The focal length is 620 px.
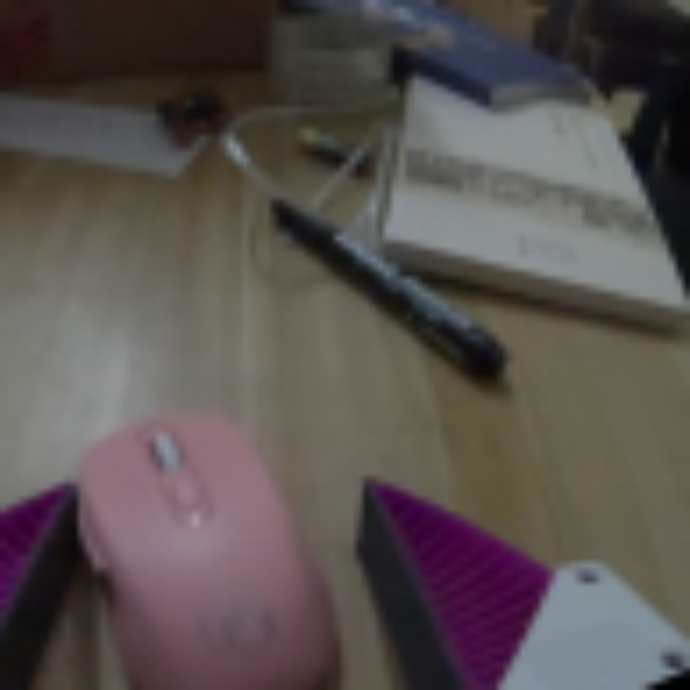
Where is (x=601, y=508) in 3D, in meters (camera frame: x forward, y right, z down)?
(0.227, 0.105, 0.067)

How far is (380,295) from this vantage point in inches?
11.41

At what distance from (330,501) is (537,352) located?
0.126m

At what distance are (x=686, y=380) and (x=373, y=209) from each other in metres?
0.198

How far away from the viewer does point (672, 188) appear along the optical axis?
3.470 ft

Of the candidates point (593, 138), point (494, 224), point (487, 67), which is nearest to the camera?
point (494, 224)

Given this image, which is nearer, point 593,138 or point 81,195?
point 81,195

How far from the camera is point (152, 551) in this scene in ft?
0.491

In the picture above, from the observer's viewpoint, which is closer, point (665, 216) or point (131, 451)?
point (131, 451)

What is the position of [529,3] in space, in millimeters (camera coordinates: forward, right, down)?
(1774, 670, -1075)

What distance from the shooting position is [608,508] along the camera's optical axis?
0.747ft

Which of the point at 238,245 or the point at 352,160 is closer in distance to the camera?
the point at 238,245

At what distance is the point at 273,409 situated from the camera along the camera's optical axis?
24.4 centimetres

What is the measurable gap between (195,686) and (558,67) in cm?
57.6

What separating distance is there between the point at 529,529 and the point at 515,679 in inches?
5.55

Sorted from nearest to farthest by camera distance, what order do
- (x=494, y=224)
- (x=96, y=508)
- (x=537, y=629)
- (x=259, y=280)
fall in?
(x=537, y=629)
(x=96, y=508)
(x=259, y=280)
(x=494, y=224)

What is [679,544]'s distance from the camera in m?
0.216

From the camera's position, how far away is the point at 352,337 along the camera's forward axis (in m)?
0.277

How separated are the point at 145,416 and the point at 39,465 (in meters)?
0.046

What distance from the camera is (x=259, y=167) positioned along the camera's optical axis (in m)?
0.372

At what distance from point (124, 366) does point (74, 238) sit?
9.8 cm

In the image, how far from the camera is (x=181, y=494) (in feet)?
0.532

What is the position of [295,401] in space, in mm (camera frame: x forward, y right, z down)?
(248, -19, 23)
